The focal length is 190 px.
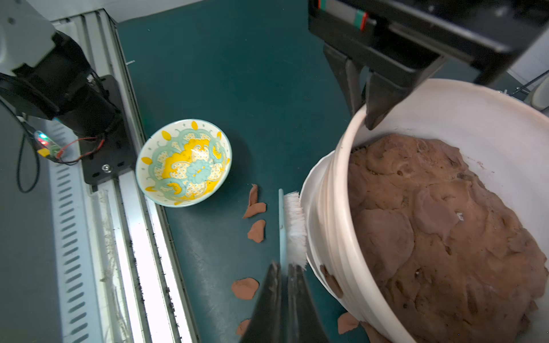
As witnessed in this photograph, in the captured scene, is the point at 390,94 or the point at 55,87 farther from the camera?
the point at 55,87

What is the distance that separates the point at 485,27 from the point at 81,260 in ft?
1.45

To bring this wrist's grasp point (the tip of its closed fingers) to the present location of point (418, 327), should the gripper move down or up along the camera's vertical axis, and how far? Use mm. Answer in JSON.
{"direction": "down", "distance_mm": 76}

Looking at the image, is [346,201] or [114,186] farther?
[114,186]

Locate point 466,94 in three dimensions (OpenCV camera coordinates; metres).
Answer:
(0.174, -0.064, 0.177)

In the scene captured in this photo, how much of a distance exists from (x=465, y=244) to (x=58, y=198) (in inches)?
21.06

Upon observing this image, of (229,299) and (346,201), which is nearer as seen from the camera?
(346,201)

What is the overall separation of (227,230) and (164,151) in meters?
0.15

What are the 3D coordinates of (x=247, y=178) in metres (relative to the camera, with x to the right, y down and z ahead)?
(-0.050, 0.015, 0.321)

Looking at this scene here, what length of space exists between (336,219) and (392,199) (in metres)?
0.10

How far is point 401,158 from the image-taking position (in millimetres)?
199

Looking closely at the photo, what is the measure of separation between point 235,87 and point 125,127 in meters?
0.21

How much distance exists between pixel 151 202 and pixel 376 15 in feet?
1.13

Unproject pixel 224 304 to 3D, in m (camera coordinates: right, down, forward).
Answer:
(-0.070, 0.167, 0.254)

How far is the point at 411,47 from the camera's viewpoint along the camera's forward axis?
0.323 feet

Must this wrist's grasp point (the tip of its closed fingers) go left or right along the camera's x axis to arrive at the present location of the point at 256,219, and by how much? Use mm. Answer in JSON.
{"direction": "left", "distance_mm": 32}

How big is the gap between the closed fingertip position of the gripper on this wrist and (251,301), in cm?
19.9

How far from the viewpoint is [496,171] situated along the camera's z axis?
0.20m

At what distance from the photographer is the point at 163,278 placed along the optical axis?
265 millimetres

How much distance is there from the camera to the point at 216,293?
0.26 metres

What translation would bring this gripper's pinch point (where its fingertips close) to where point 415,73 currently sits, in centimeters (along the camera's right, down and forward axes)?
(7.1, -9.7, 0.5)

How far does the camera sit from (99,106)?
302 mm

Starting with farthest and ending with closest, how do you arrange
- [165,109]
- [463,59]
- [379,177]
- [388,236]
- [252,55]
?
[252,55], [165,109], [379,177], [388,236], [463,59]

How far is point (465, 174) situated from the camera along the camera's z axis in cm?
20.1

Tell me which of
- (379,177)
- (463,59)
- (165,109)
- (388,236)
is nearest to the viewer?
(463,59)

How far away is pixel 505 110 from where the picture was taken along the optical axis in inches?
6.80

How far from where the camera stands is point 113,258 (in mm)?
271
